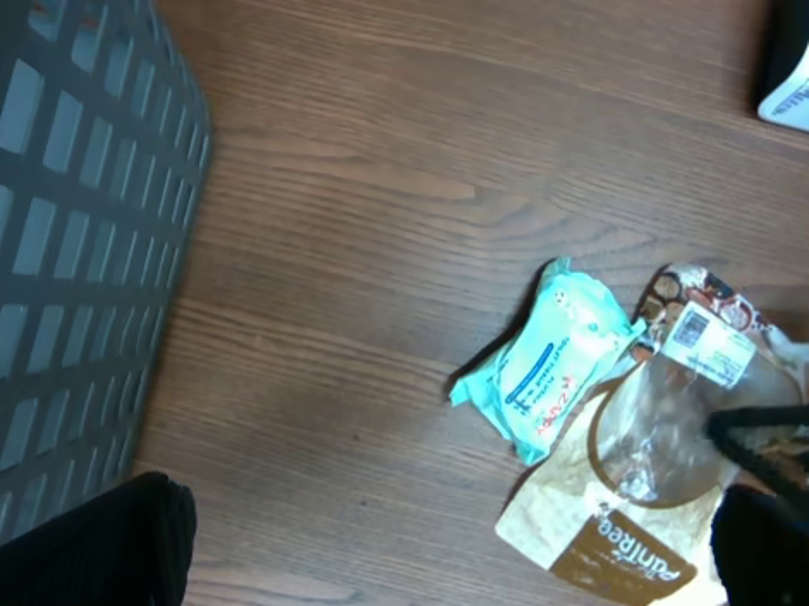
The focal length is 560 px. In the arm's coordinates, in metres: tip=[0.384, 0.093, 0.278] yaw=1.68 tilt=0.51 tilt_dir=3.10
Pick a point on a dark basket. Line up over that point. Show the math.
Dark basket: pixel (16, 224)
Where the gripper would land: (414, 380)
Error right in the image ≈ -0.134 m
Error up in the image ≈ 0.066 m
Image right, in the arm's axes = (cos(yaw), sin(yaw)) = (cos(1.68), sin(1.68)) = (-0.109, 0.994)
Image up, in the arm's axes = (-sin(yaw), cos(yaw)) = (-0.994, -0.109)
Move = error right × image right + error up × image up = -0.134 × (-0.109, 0.994) + 0.066 × (-0.994, -0.109) = (-0.051, -0.140) m
Target = tip + move = (0.384, 0.093) + (-0.051, -0.140) = (0.333, -0.047) m
Length of the move = √((-0.051)² + (-0.140)²) = 0.149 m
Lined up already (within 0.02 m)? 0.149 ≥ 0.02, so no
